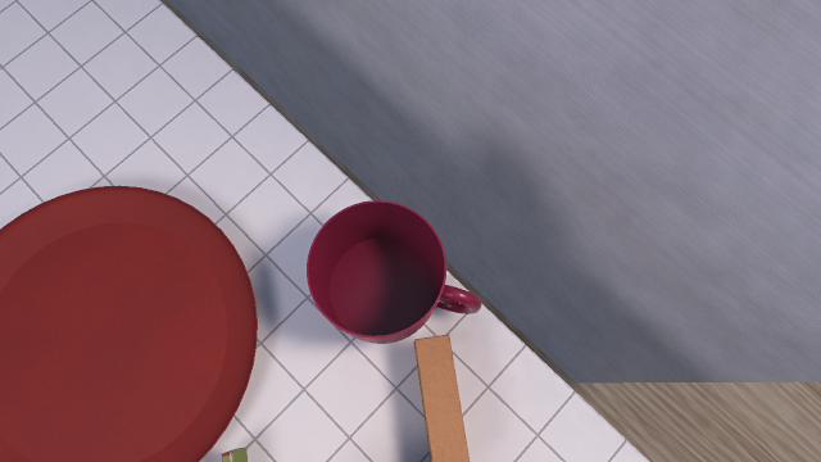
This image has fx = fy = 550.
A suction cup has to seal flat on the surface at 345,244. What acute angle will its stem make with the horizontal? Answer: about 4 deg
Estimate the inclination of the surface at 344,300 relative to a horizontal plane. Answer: about 0 deg
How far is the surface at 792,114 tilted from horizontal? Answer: about 90 deg
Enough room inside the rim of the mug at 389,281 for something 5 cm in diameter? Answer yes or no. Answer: yes
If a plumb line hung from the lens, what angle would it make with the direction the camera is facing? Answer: about 15 deg
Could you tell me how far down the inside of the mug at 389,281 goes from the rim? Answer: about 9 cm
